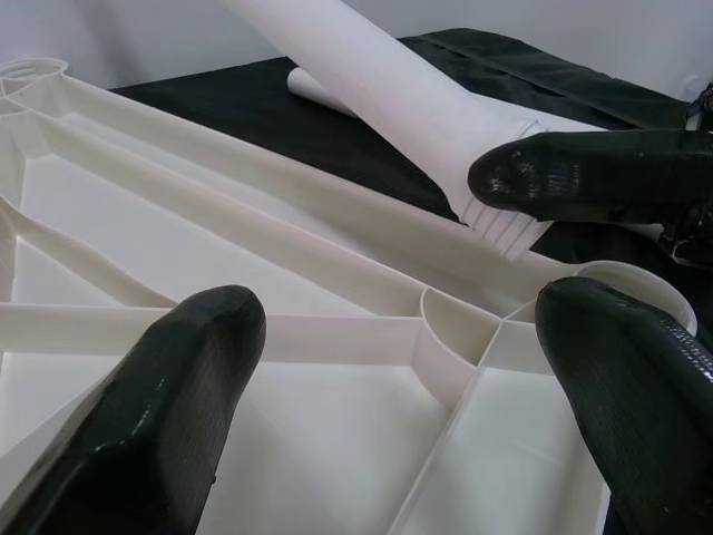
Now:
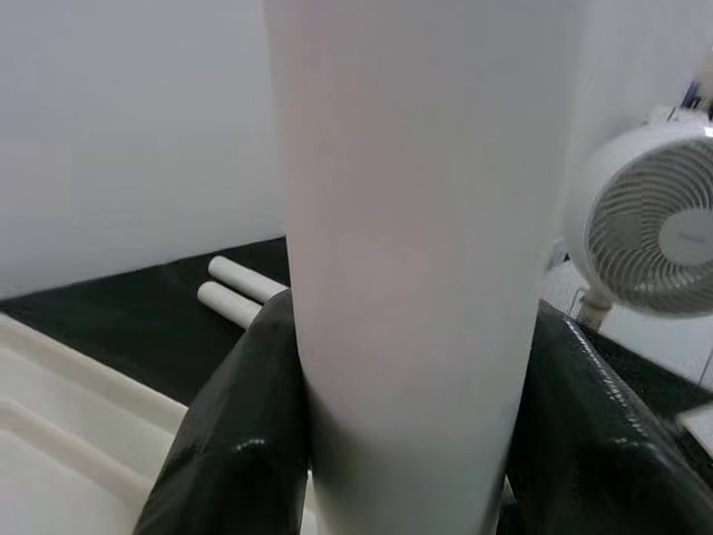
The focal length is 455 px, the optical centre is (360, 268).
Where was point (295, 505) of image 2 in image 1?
on the gripper
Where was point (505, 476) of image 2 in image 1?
on the gripper
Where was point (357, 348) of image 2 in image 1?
out of view
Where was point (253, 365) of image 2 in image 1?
on the gripper
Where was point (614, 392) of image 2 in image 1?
on the gripper
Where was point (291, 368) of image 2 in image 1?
on the gripper
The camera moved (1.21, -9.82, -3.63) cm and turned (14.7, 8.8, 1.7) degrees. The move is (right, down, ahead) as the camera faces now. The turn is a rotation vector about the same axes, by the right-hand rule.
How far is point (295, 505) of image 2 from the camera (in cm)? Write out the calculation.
In image 1: it moves with the camera, so can't triangulate
Estimated depth ~ 6.1 cm
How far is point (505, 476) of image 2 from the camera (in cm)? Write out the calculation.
In image 1: it moves with the camera, so can't triangulate
Estimated depth ~ 7.3 cm
